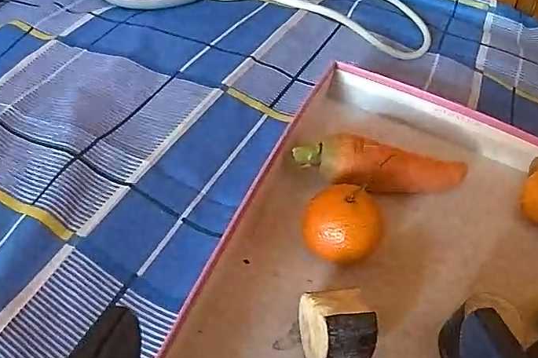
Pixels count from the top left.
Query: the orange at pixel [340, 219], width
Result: 0.038 metres
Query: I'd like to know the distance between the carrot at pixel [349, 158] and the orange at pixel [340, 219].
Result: 0.045 metres
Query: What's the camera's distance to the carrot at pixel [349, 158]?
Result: 0.256 metres
